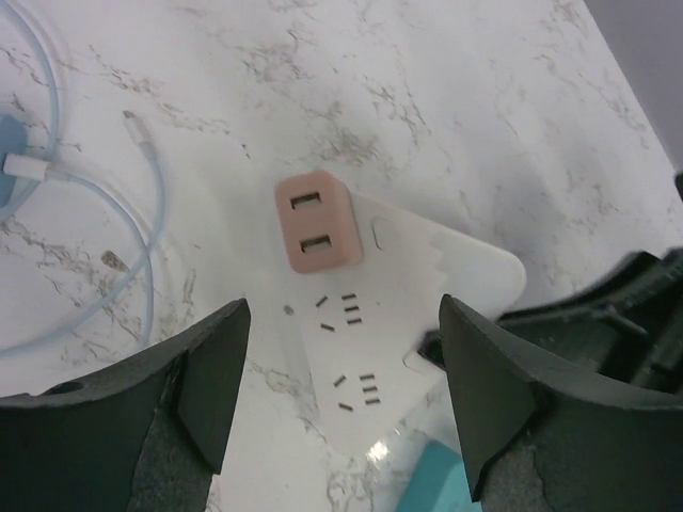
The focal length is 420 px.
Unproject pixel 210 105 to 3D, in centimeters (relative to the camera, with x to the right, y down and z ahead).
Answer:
(-7.8, -8.7, 23.8)

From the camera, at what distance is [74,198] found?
21.2 cm

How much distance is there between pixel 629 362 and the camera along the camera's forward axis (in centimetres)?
17.5

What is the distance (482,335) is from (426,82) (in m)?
0.229

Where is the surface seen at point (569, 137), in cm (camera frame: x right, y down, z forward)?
(17.2, -9.4, 32.2)

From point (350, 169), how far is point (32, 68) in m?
0.175

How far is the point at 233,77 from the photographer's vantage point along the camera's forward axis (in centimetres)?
24.4

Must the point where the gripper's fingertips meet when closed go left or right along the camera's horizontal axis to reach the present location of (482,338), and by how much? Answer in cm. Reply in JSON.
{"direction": "right", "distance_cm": 3.5}

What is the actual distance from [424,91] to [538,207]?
0.118 metres

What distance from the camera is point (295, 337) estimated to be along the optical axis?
0.790 ft

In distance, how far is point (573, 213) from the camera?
0.316 meters

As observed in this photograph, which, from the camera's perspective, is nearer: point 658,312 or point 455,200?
point 658,312

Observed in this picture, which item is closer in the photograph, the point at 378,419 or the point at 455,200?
the point at 378,419

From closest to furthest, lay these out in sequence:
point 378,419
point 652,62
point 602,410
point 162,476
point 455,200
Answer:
point 602,410, point 162,476, point 378,419, point 455,200, point 652,62

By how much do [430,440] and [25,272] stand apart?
0.243 metres

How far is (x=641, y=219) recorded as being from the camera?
13.32 inches

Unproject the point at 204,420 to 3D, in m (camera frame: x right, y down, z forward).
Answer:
(-0.035, 0.040, 0.102)

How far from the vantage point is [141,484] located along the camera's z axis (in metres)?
0.073

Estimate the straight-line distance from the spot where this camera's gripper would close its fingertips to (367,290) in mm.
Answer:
57

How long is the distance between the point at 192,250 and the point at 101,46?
0.120 m

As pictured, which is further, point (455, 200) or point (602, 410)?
point (455, 200)

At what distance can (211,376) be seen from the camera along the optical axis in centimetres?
10.8

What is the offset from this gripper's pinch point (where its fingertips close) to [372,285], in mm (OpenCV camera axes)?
(14, -5, 55)

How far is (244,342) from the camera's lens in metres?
0.142

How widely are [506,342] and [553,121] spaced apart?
27.8cm

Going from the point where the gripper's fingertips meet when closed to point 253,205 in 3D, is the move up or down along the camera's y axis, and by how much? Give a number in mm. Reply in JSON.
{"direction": "up", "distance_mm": 49}

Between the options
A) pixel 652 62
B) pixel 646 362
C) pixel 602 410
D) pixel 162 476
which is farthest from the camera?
pixel 652 62
